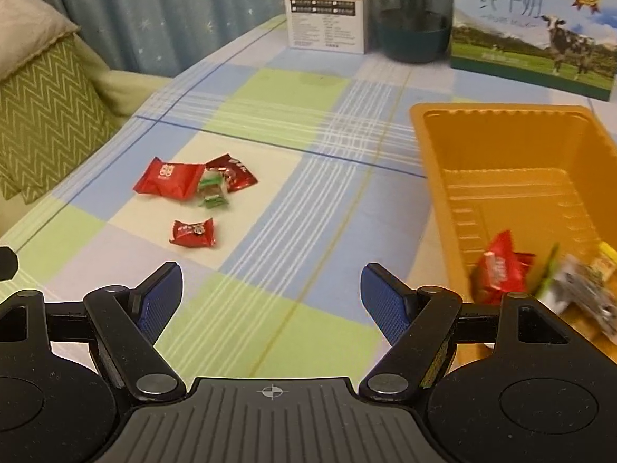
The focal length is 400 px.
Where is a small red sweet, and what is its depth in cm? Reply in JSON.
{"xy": [194, 234], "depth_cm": 34.5}
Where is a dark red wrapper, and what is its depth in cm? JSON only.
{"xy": [233, 172], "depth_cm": 40.6}
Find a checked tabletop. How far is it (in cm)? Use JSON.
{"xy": [305, 317], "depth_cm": 28.6}
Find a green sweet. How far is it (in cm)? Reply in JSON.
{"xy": [212, 193], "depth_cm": 38.7}
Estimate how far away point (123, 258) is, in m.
0.353
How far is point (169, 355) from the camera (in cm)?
27.2
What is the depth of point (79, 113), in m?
1.055
